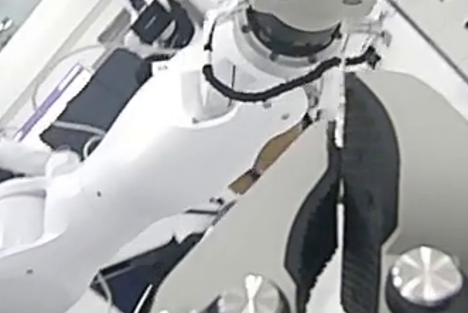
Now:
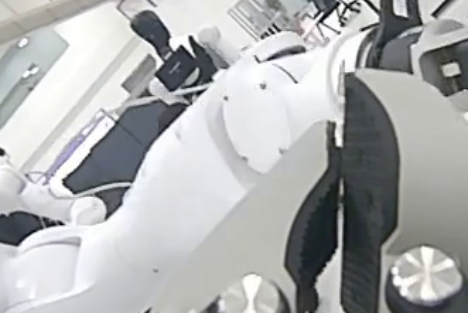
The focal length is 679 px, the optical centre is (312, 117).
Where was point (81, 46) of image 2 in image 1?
out of view
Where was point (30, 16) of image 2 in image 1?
out of view
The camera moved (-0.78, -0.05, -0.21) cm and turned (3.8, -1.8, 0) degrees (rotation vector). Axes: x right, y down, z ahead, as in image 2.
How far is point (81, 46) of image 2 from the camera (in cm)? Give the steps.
In image 1: out of view, so can't triangulate
Depth by eye ≈ 612.6 cm
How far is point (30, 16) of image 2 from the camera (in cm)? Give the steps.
In image 1: out of view, so can't triangulate
Depth by eye ≈ 612.9 cm
